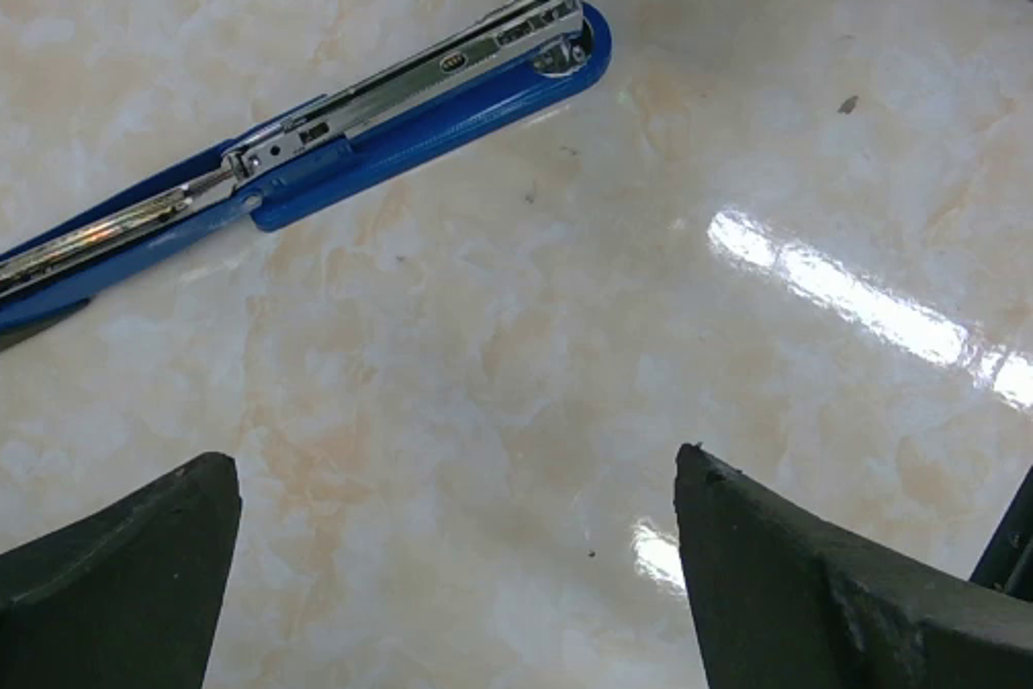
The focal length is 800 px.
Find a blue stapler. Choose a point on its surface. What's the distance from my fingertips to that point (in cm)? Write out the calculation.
Where the fingertips would meet: at (451, 472), depth ≈ 14.9 cm
Blue stapler: at (543, 50), depth ≈ 28.5 cm
Ahead = object depth - fingertip depth = 28.5 - 14.9 = 13.6 cm
Right of the fingertips ≈ 3.4 cm
Down from the fingertips ≈ -13.3 cm
Total distance = sqrt(ahead^2 + right^2 + down^2) = sqrt(13.6^2 + 3.4^2 + (-13.3)^2) = 19.3 cm
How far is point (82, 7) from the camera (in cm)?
33.4
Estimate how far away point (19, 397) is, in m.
0.315
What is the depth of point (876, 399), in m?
0.278
